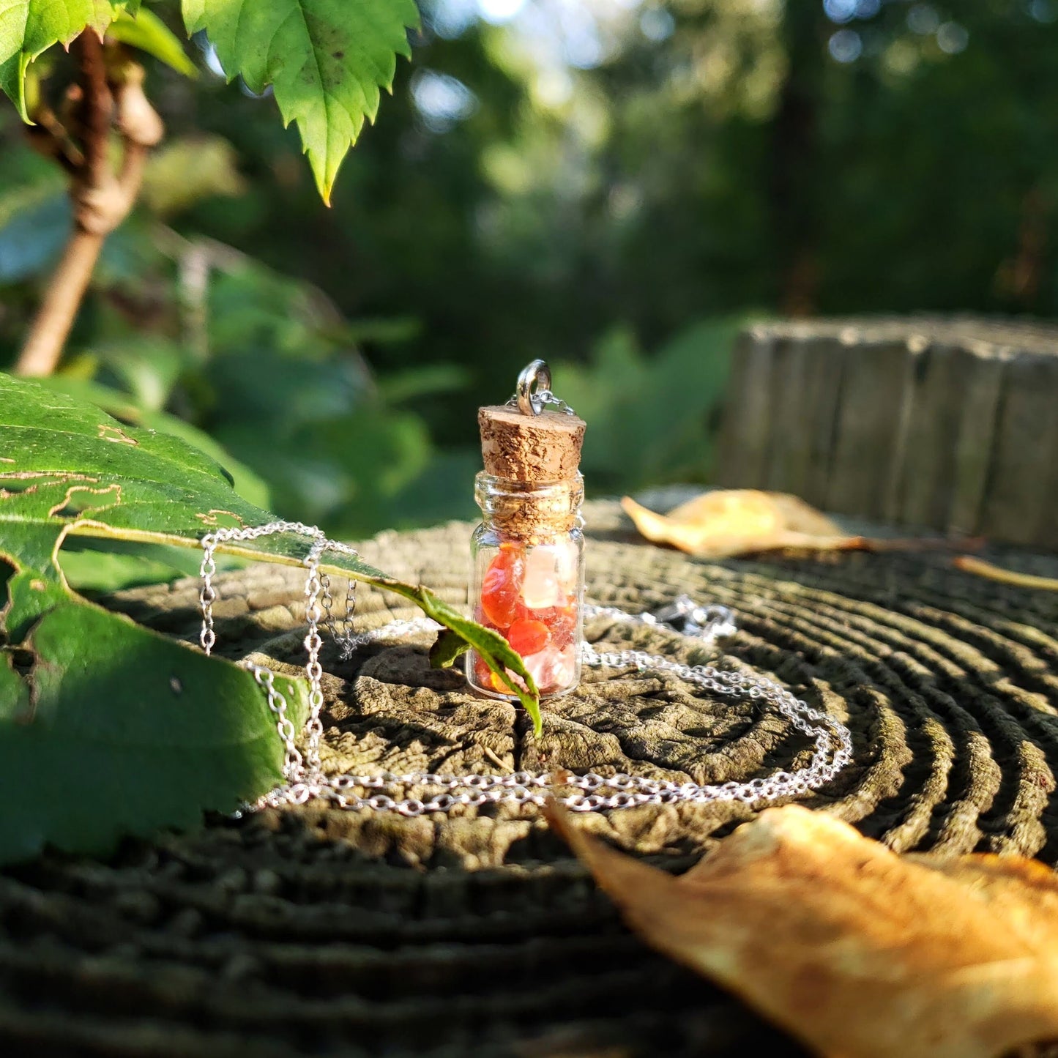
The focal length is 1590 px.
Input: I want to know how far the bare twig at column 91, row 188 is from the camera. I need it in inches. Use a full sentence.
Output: The camera is separated from the bare twig at column 91, row 188 by 6.7 in.
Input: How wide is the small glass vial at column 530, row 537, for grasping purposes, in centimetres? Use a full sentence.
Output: The breadth of the small glass vial at column 530, row 537 is about 1.0 cm.
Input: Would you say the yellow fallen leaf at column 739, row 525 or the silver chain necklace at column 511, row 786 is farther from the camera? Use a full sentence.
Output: Given the yellow fallen leaf at column 739, row 525 and the silver chain necklace at column 511, row 786, the farther one from the lens is the yellow fallen leaf.
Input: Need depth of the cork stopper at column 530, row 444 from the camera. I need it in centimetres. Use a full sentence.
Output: The cork stopper at column 530, row 444 has a depth from the camera of 14.2 cm.
